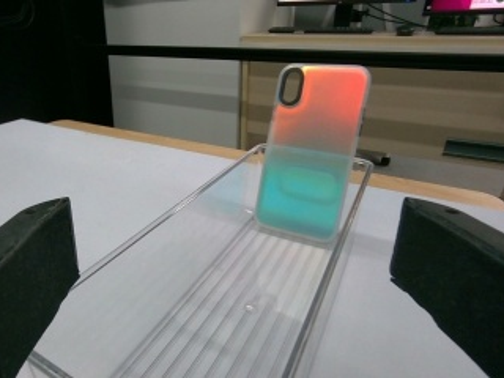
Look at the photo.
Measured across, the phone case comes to 7 centimetres.
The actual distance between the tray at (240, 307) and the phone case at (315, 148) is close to 15 centimetres.
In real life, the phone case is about 15 centimetres long.
